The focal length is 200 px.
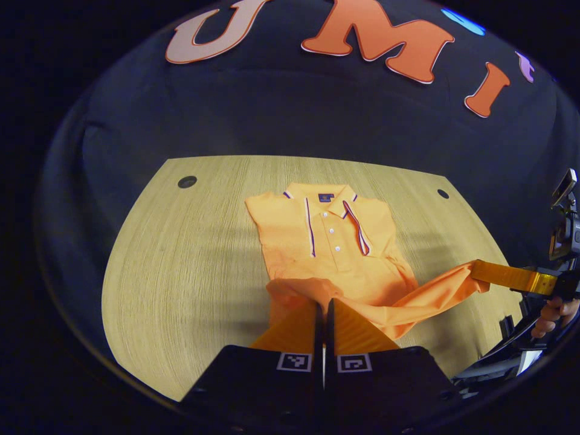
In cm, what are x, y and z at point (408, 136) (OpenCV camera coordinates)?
(36.2, -29.9, 47.7)

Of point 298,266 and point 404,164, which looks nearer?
point 298,266

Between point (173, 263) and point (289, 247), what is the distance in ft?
0.760

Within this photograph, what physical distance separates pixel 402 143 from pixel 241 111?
0.499m

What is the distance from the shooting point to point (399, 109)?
398mm

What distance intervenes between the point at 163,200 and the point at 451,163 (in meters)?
0.990

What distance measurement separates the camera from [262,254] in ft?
1.136

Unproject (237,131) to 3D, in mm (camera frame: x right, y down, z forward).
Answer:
(-161, -279, 497)

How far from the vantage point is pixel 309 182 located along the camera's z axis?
0.517 m

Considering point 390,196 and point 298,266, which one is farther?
point 390,196

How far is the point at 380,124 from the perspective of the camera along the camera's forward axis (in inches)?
18.07

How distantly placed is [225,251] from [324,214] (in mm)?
227

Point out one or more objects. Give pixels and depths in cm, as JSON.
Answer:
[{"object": "wooden table", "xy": [179, 253], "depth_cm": 32.9}, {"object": "orange polo shirt", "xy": [324, 235], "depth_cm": 38.3}]

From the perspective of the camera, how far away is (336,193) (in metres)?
0.477

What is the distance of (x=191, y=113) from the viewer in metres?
0.423

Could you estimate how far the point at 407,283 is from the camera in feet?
0.986

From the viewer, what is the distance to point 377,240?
0.371 m

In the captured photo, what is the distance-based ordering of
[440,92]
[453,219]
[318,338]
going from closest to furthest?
[318,338]
[440,92]
[453,219]
